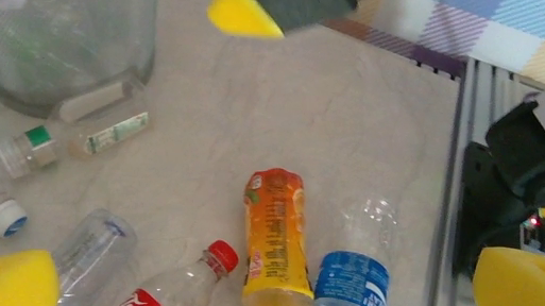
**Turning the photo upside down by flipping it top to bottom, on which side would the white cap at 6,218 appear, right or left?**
left

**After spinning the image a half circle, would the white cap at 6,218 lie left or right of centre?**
right

